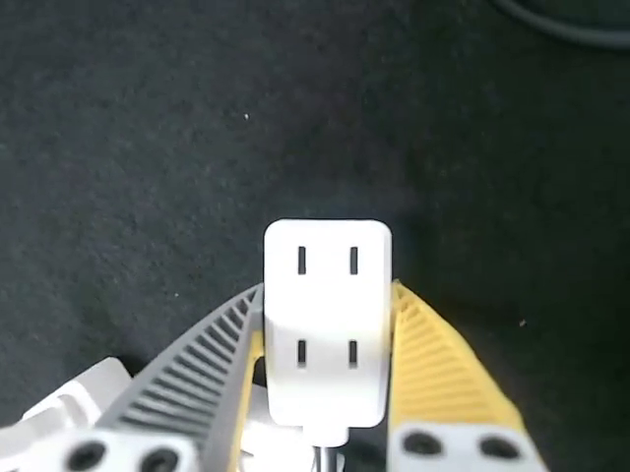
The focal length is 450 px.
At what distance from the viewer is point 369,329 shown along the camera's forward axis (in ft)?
0.368

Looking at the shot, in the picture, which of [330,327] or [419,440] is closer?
[419,440]

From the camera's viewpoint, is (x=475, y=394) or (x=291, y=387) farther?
(x=291, y=387)

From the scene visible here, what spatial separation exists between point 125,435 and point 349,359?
0.188 ft

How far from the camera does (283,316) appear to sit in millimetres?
113

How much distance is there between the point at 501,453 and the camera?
0.072m

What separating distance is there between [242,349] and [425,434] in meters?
0.043

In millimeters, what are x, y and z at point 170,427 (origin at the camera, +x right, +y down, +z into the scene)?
(-24, 35, 79)

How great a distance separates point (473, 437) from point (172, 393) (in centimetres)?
5.4

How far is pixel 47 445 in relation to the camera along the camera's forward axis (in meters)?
0.070

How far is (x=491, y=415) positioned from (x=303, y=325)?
48 millimetres

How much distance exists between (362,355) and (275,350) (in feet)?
0.073

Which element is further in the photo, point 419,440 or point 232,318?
point 232,318

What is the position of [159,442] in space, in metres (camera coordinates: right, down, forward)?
(-0.023, 0.035, 0.073)

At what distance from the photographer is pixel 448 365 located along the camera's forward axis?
94mm

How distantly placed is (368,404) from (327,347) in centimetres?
1.8

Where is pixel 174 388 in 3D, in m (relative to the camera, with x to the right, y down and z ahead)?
(-0.025, 0.031, 0.088)

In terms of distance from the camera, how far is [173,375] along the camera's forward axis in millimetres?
91

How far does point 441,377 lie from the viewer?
92mm

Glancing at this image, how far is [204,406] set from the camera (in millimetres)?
84

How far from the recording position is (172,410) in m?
0.083
